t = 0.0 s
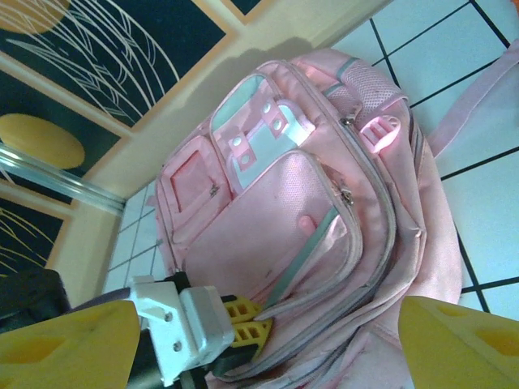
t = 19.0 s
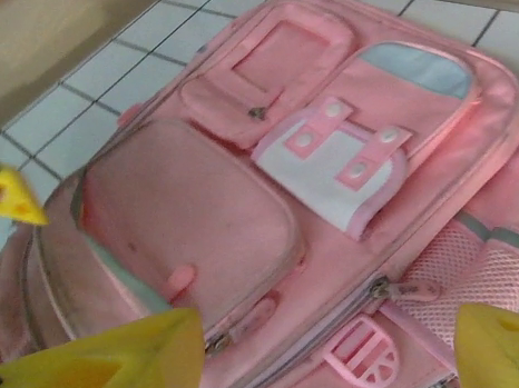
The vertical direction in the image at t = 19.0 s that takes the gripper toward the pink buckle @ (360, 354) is down.
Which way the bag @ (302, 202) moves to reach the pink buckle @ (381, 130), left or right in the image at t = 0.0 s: right.
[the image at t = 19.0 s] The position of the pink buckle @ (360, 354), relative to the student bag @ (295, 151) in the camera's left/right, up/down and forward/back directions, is 39 mm right, 111 mm down and 92 mm back.
